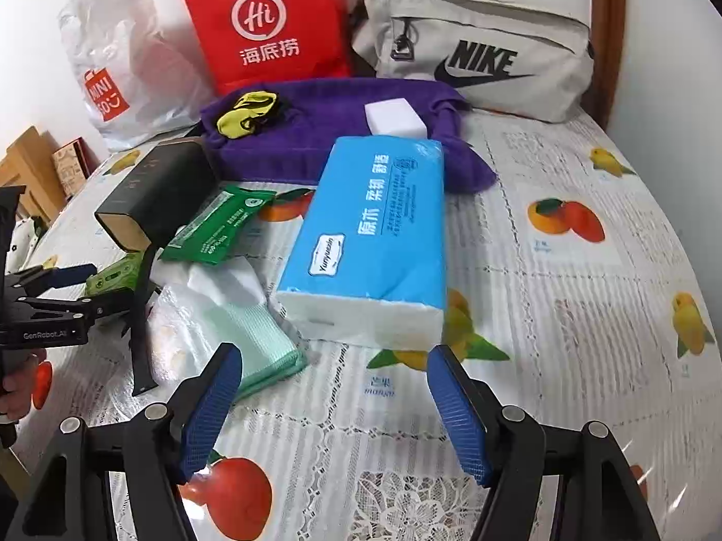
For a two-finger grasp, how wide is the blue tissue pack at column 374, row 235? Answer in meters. 0.085 m
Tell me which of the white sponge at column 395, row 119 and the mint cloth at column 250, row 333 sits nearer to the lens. the mint cloth
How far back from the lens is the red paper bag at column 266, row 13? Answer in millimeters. 351 mm
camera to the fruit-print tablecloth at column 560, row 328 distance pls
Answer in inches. 6.9 in
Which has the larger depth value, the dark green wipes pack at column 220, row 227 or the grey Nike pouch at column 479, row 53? the grey Nike pouch
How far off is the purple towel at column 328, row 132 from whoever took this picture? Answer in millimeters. 359 mm
